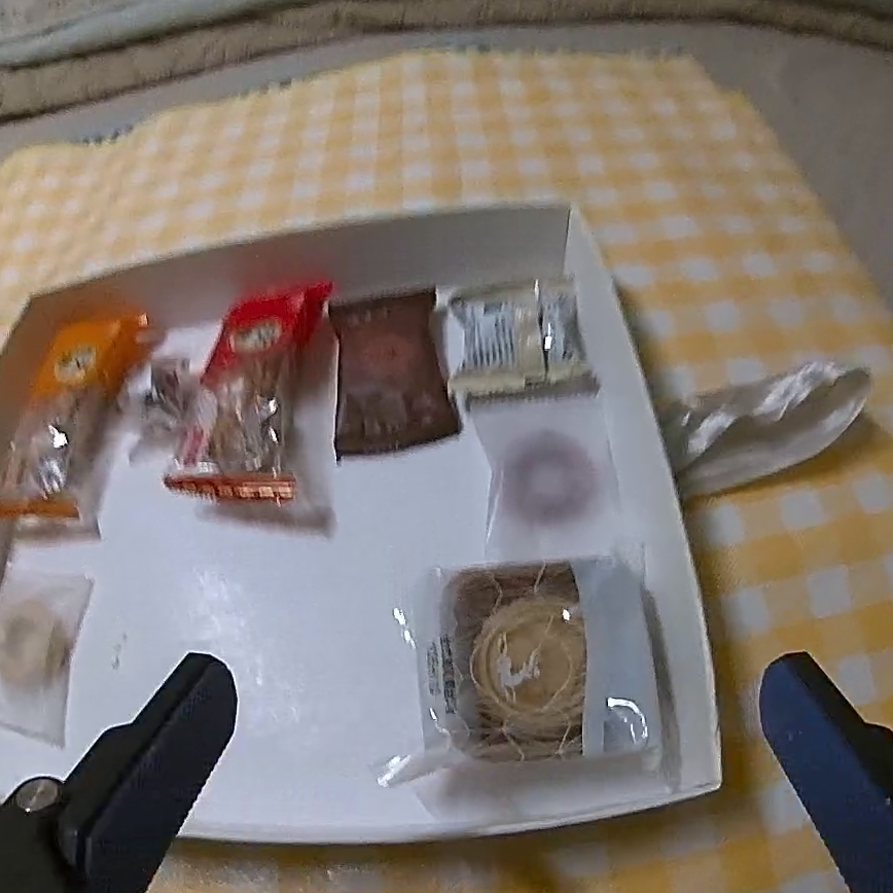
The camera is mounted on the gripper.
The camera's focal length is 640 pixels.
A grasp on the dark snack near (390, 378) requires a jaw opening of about 46 millimetres.
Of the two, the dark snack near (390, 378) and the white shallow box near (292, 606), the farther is the dark snack.
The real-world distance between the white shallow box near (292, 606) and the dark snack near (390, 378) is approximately 108 millimetres.
